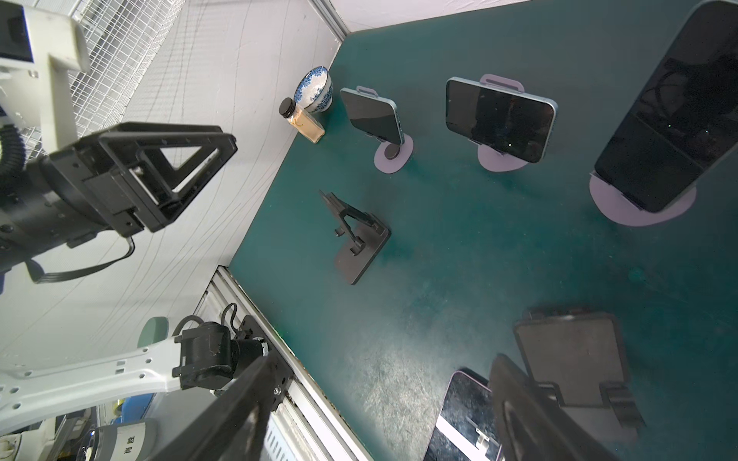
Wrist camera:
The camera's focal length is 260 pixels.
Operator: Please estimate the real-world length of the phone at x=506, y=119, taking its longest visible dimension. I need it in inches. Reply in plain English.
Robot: The actual length of the phone at x=506, y=119 is close to 5.5 inches.
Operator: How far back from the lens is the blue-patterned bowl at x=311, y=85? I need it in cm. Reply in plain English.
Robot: The blue-patterned bowl at x=311, y=85 lies at roughly 70.2 centimetres from the camera.
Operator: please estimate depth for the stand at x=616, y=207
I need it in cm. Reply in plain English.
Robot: The stand at x=616, y=207 sits 29.8 centimetres from the camera.
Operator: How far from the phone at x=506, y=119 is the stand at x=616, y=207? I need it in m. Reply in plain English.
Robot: The Euclidean distance from the stand at x=616, y=207 to the phone at x=506, y=119 measures 0.157 metres.
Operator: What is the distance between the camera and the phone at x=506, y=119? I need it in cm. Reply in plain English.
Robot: The distance between the lens and the phone at x=506, y=119 is 31.1 centimetres.
